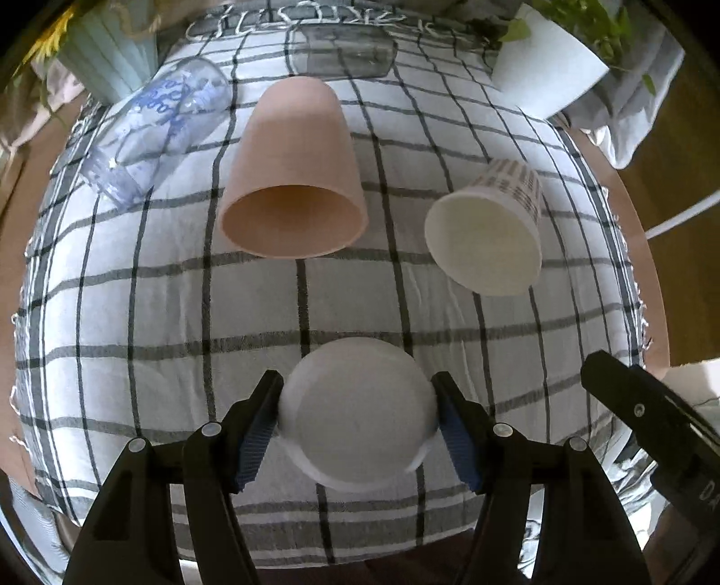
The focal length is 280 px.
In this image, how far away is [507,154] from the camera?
22.2 cm

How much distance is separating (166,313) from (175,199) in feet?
0.277

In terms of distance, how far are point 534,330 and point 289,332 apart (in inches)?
6.98

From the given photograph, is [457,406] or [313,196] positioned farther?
[313,196]

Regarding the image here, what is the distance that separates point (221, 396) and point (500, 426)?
14.0 centimetres

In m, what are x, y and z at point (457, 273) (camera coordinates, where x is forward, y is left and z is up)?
(0.173, -0.067, 0.021)

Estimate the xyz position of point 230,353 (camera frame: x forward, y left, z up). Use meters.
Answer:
(0.145, 0.072, -0.027)

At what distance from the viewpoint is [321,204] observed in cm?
15.4

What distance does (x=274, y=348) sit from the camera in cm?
15.0

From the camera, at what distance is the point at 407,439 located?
0.085 m

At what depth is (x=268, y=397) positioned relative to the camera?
3.53 inches

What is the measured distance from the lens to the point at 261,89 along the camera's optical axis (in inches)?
7.58

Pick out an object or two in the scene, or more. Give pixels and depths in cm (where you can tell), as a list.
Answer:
- checked paper cup (488, 230): 13.9 cm
- clear printed glass (158, 134)
- dark glass (341, 51)
- checked cloth (136, 315): 13.8 cm
- pink cup (293, 171): 10.0 cm
- plain white cup (357, 412): 8.6 cm

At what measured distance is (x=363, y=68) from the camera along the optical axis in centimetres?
20.2

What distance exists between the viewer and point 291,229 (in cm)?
15.6

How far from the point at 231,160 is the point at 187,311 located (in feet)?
0.378

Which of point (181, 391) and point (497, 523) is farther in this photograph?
point (181, 391)

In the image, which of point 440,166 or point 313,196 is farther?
point 440,166
